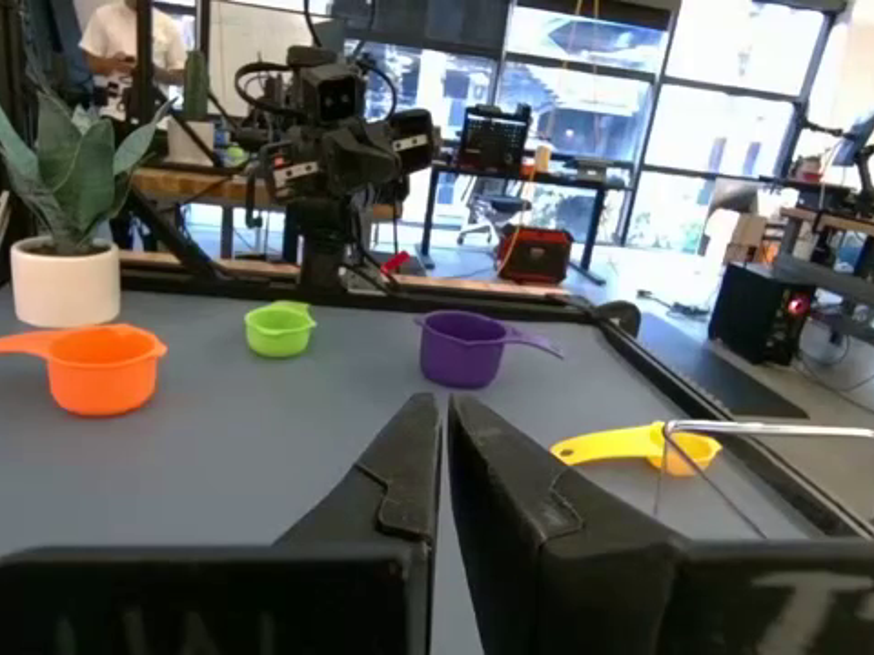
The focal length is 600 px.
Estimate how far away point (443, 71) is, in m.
4.201
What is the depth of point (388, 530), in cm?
6.1
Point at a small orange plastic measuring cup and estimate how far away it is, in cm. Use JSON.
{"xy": [97, 381], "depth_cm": 41.7}
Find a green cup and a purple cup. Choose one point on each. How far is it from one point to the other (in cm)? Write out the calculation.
Green cup: at (279, 324), depth ≈ 60.6 cm
Purple cup: at (445, 362), depth ≈ 55.9 cm
Difference in the image plane ≈ 16.8 cm
Depth difference = 60.6 - 55.9 = 4.7 cm
Total distance = sqrt(difference in the image plane^2 + depth difference^2) = sqrt(16.8^2 + 4.7^2) = 17.4 cm
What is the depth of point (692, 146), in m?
4.546
